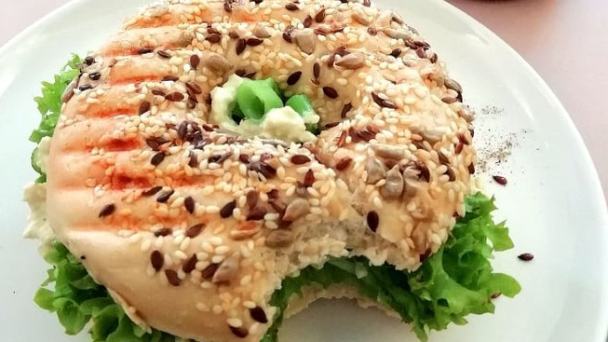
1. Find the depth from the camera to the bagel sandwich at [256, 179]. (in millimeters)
374
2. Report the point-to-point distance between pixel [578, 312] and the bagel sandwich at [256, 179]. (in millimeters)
110
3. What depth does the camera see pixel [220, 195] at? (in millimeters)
371
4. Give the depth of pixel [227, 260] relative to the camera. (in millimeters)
362
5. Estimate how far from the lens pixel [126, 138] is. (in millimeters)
384
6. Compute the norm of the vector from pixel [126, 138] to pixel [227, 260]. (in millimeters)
52
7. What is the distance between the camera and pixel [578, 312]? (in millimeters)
389
